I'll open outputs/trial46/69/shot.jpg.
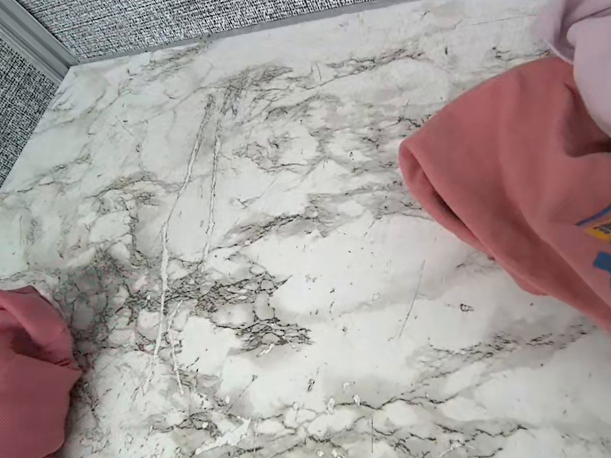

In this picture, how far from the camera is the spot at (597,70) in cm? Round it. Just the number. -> 25
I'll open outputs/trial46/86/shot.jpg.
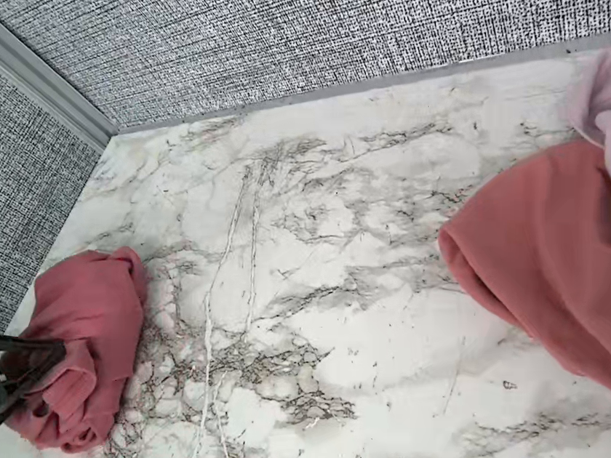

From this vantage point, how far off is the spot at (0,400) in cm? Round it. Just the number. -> 41
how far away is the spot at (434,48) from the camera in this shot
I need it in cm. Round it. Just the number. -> 49
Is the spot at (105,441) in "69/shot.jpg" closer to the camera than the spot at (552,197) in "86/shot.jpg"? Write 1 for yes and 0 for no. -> 0
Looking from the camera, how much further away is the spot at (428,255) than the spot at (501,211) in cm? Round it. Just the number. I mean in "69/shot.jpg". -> 6
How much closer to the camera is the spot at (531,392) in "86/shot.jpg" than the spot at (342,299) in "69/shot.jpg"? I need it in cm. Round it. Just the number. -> 6
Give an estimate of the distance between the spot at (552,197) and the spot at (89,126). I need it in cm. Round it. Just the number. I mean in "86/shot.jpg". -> 72
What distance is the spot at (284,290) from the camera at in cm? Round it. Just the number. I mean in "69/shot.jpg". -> 38
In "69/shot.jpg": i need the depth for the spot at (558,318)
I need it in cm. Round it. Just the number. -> 27
